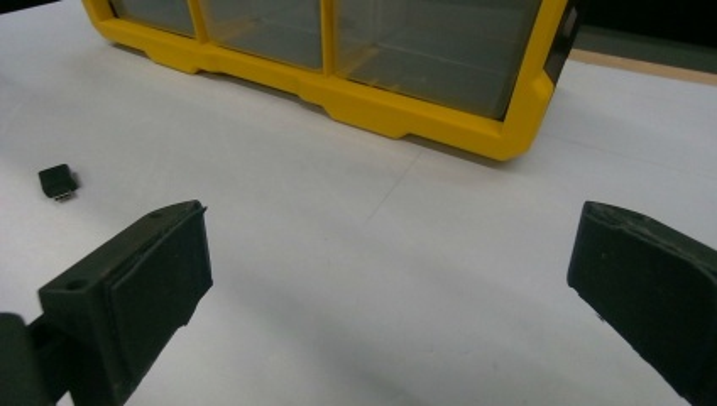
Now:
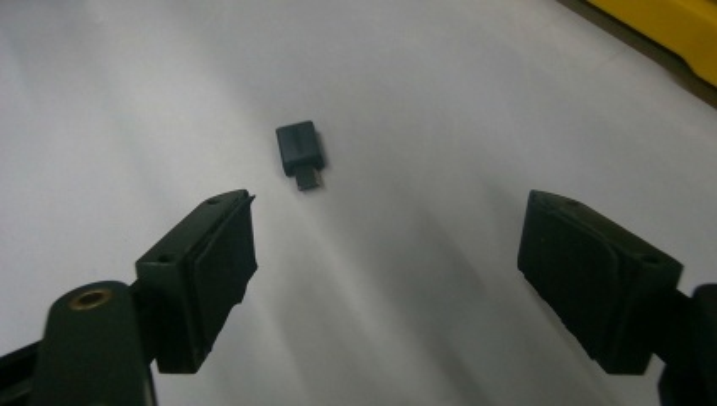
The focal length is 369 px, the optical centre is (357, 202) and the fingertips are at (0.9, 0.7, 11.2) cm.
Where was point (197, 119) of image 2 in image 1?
out of view
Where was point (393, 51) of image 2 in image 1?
[134, 124]
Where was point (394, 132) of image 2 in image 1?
[131, 162]
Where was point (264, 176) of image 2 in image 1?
[29, 202]
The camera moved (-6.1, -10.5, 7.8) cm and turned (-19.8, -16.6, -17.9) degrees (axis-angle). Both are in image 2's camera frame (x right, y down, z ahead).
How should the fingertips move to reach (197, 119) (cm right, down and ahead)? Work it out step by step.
Same point in image 1: out of view, so can't triangulate
Estimated depth ≈ 14.8 cm
Right of the camera = (x - centre x) * depth / focal length = (197 - 357) * 14.8 / 369 = -6.4 cm
Down from the camera = (y - centre y) * depth / focal length = (119 - 202) * 14.8 / 369 = -3.3 cm
From the fingertips = (right, down, depth) - fingertips = (-6.4, -3.3, 14.8) - (0.9, 0.7, 11.2) = (-7.3, -4.0, 3.6) cm
Between the fingers? no
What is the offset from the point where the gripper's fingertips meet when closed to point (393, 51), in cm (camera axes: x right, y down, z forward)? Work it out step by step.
Same point in image 1: (134, 124)
Lens distortion: small
With the camera's turn undone = (134, 124) rotated by (19.8, 16.6, 17.9) degrees = (291, -61)
Disparity in y = -61 - 51 = -112 px
Pixels from centre = -61 - 202 = -263 px
Depth = (focal length * move down - pixels from centre * move ahead) / disparity = (369 * (-10.5) - (-263) * 7.8) / (-112) = (-3874.5 - (-2051.4)) / (-112) = -1823.1 / (-112) = 16.3 cm
Right of the camera = (x - centre x) * depth / focal length = (393 - 357) * 16.3 / 369 = 1.6 cm
Down from the camera = (y - centre y) * depth / focal length = (51 - 202) * 16.3 / 369 = -6.7 cm
From the fingertips = (right, down, depth) - fingertips = (1.6, -6.7, 16.3) - (0.9, 0.7, 11.2) = (0.7, -7.4, 5.1) cm
Between the fingers? no
